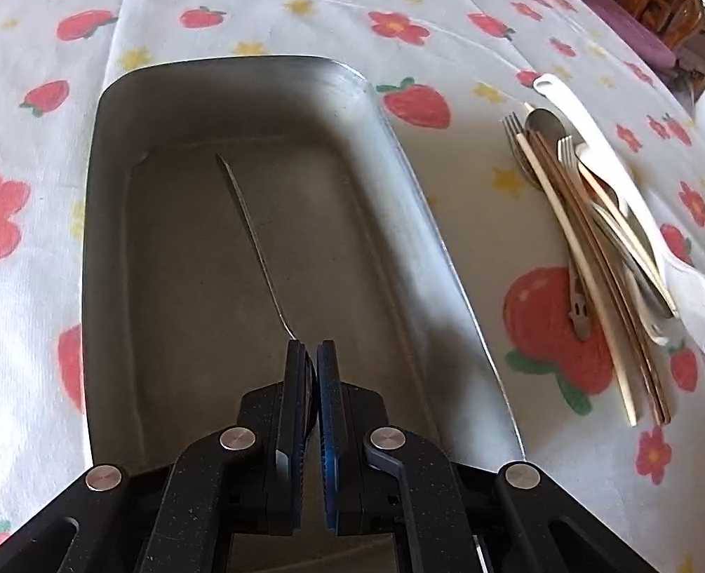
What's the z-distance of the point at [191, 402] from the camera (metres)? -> 0.154 m
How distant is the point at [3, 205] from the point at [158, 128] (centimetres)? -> 9.6 cm
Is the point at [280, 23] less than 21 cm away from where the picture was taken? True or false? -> false
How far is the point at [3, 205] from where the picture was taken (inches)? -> 6.6 in
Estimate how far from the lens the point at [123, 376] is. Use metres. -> 0.143 m
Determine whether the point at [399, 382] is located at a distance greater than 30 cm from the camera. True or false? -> false
